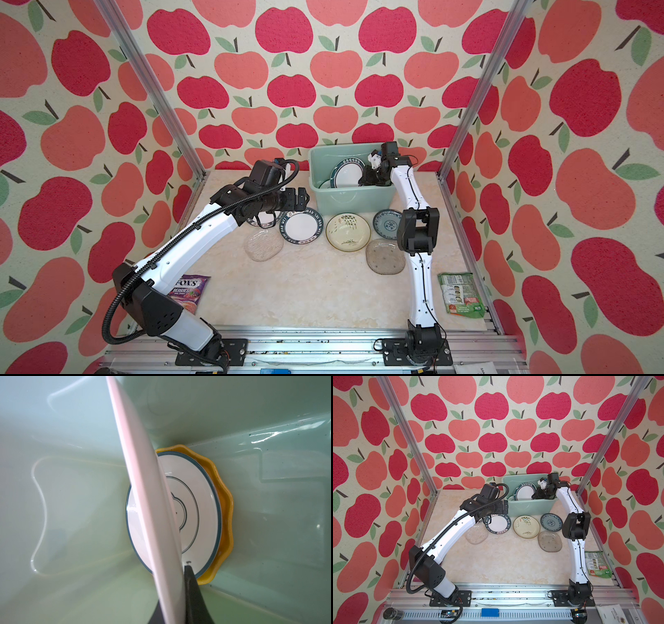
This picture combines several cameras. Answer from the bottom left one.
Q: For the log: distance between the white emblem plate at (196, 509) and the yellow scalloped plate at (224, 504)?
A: Roughly 0.033 metres in a straight line.
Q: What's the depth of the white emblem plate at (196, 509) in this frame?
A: The depth is 0.167 metres.
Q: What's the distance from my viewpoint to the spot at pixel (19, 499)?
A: 0.177 metres.
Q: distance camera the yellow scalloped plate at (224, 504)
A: Depth: 0.154 metres.
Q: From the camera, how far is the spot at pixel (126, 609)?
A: Somewhere near 0.189 metres.
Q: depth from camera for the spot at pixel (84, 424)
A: Depth: 0.174 metres.
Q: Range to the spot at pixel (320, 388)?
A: Maybe 0.090 metres.
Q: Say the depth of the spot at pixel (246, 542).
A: Roughly 0.162 metres from the viewpoint.
